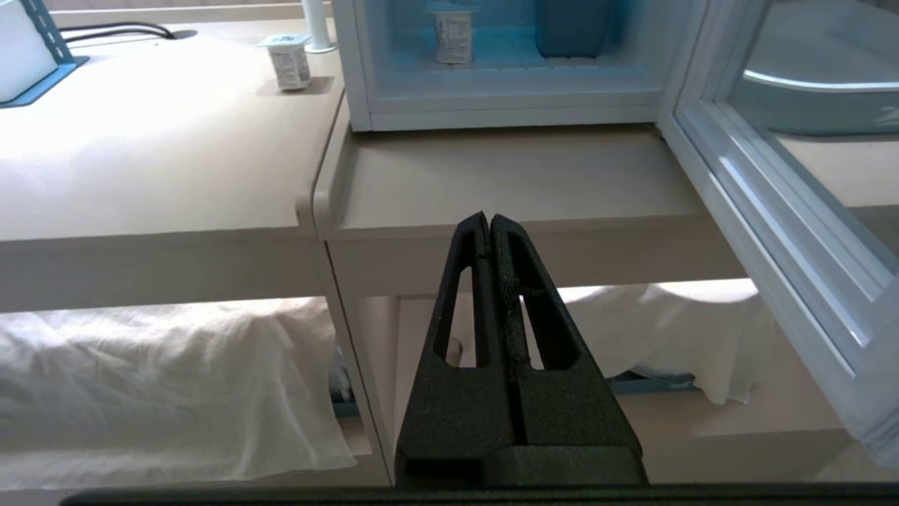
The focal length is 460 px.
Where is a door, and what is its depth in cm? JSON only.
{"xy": [773, 232], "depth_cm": 31.0}
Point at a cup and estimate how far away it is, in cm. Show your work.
Position in the image: (289, 62)
Edges: (283, 35), (286, 89)
Apparent size = √((286 − 283)² + (89 − 35)²) = 54 px
True size ≈ 6.9 cm
Distance from the camera = focal length × true size / apparent size = 460 × 6.9 / 54 = 58.8 cm
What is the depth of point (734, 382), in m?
0.74
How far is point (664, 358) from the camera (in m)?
0.75
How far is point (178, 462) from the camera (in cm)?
74.5
